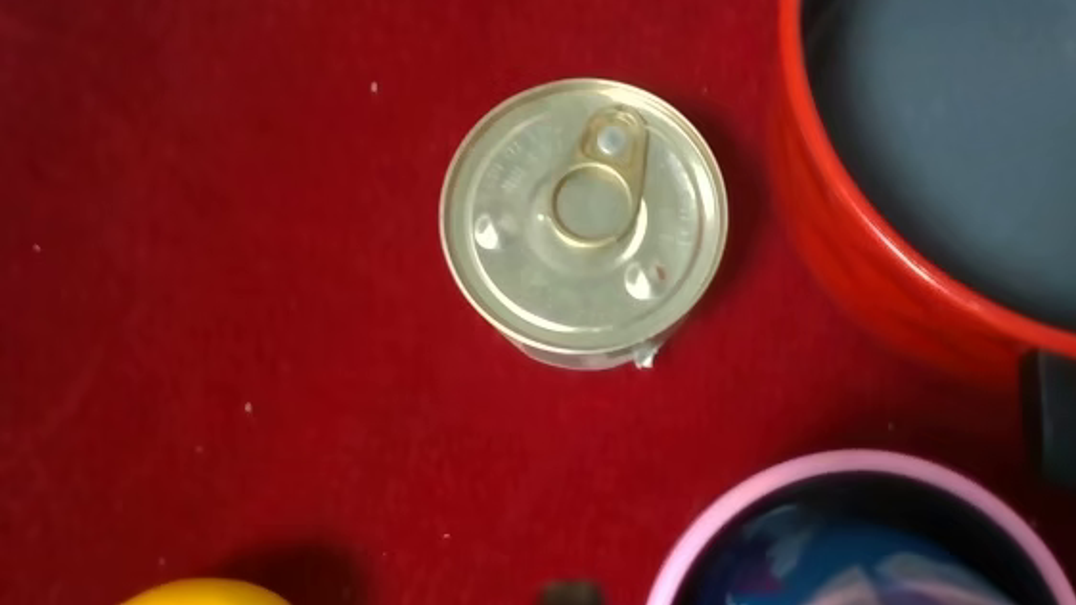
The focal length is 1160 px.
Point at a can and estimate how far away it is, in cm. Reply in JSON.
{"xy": [584, 198], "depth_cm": 27.1}
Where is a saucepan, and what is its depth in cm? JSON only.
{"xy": [998, 140], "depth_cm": 30.2}
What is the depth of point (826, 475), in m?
0.237
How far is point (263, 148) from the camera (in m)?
0.309
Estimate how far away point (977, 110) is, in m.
0.304
